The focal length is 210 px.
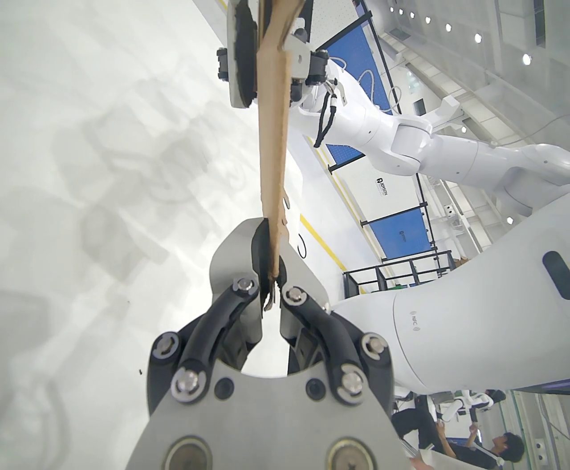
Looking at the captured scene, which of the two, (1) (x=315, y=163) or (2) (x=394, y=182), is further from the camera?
(2) (x=394, y=182)

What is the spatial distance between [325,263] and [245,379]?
2227mm

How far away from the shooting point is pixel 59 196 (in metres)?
0.169

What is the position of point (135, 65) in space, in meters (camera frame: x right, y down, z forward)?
(-0.183, -0.231, 0.266)

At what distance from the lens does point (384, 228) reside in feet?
12.050

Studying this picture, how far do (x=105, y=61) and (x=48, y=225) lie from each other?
213mm

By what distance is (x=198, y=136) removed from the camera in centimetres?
33.6

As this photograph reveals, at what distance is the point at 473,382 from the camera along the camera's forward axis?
0.339 meters

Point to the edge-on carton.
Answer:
[272, 133]

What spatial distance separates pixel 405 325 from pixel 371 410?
45.7 centimetres

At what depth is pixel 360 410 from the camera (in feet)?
0.170

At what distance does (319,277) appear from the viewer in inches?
79.34

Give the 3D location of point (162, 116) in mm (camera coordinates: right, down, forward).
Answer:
(-151, -168, 285)

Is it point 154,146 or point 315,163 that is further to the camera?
point 315,163

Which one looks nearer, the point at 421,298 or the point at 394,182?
the point at 421,298

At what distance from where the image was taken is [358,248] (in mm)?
3304

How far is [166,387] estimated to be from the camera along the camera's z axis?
0.060 metres

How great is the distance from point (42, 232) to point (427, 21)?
23.884 ft
